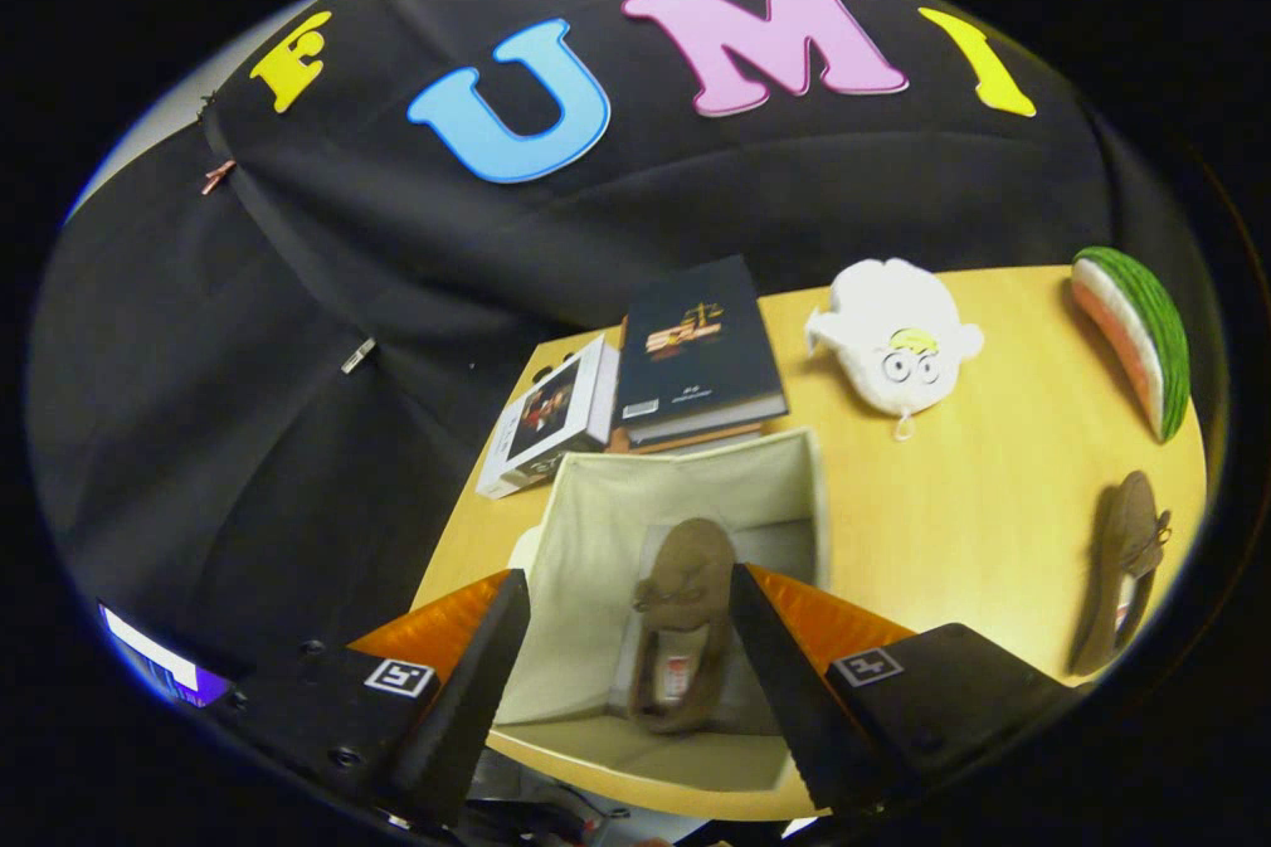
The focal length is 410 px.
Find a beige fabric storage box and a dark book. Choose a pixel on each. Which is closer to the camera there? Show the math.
Beige fabric storage box: pixel (619, 534), depth: about 34.2 cm
Dark book: pixel (696, 342), depth: about 42.1 cm
Depths: 34.2 < 42.1
Answer: beige fabric storage box
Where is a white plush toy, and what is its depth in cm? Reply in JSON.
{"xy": [896, 337], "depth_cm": 32.8}
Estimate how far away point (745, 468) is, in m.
0.281
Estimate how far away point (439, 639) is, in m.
0.087
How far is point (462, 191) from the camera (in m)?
0.567
